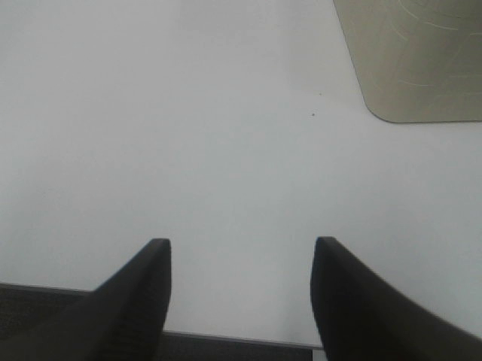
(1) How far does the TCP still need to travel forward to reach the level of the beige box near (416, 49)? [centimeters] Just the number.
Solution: 24.1
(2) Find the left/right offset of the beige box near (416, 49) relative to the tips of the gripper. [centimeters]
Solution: 15.7 to the right
